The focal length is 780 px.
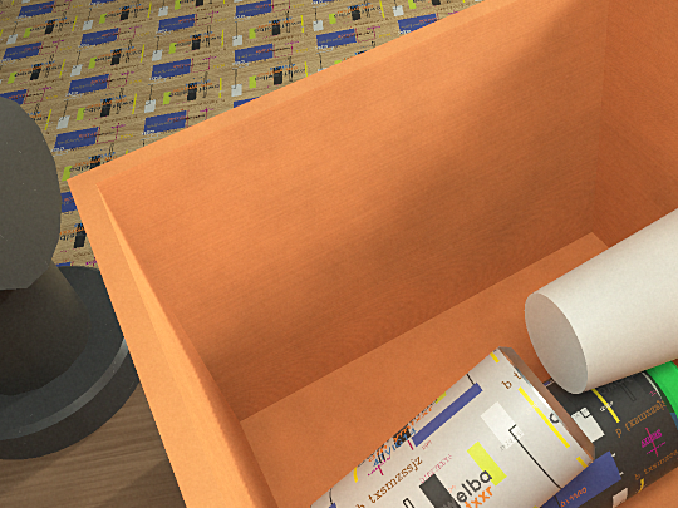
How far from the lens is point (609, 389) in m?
0.393

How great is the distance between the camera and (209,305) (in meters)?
0.431

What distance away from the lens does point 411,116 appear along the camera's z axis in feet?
1.323

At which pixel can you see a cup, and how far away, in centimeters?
[656,297], 35.7 centimeters

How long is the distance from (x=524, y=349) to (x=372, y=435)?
11.3 cm

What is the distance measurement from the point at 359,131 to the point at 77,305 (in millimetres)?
245

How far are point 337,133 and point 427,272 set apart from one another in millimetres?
142

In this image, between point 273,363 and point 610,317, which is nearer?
point 610,317

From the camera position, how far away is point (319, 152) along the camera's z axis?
393 mm

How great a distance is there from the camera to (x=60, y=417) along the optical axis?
1.663 ft

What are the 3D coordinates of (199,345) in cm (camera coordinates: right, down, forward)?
(-7.7, 5.1, 44.8)

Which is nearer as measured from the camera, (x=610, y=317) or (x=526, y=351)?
(x=610, y=317)

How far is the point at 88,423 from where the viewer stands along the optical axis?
1.712ft

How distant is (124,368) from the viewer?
530mm

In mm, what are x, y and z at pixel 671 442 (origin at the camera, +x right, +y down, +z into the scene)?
(169, 96, 387)

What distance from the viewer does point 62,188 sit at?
1.835m

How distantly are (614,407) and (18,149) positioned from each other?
34.7 cm
